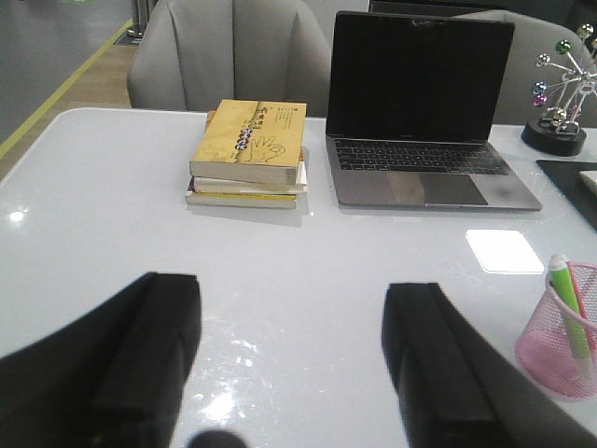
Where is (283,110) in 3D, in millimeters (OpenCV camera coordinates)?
(-26, -152, 749)

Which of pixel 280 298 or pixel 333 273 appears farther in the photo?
pixel 333 273

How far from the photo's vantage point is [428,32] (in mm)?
747

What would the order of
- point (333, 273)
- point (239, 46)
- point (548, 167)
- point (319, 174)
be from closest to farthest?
point (333, 273) → point (319, 174) → point (548, 167) → point (239, 46)

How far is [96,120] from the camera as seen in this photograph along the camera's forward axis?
813mm

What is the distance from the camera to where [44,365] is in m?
0.072

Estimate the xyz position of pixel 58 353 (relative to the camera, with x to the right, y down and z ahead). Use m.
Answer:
(-0.039, 0.024, 0.075)

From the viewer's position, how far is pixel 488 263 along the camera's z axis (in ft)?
1.898

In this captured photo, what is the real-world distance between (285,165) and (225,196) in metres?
0.097

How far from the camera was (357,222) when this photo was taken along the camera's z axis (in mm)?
629

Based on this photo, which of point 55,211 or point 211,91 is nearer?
point 55,211

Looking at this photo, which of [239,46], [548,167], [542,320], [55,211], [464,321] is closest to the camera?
[464,321]

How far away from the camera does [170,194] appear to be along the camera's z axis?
652 millimetres

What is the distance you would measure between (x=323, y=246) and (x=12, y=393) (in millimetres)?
523

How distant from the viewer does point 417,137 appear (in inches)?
32.47

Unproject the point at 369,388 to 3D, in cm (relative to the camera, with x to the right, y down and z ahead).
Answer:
(6.5, 17.1, 42.4)

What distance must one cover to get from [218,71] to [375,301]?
77.3cm

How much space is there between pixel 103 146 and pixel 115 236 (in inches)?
9.31

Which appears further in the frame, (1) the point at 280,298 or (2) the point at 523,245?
(2) the point at 523,245

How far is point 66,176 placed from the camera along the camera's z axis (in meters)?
0.667

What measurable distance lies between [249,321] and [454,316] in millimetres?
403

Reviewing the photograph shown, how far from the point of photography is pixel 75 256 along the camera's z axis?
539mm

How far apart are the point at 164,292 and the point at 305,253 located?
47.0 centimetres
